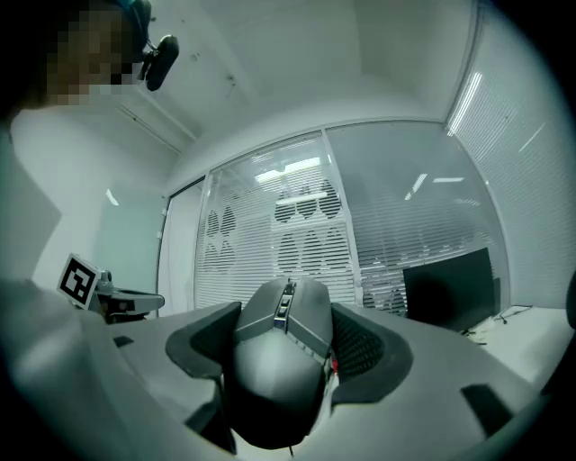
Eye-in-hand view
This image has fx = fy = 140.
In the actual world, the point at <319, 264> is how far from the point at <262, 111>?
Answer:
72.3 inches
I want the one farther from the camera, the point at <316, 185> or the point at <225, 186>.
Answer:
the point at <225, 186>
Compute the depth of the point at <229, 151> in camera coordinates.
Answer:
49.4 inches
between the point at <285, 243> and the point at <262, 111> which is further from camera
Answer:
the point at <262, 111>
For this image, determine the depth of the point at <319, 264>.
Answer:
30.0 inches
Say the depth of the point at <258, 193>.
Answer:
40.6 inches
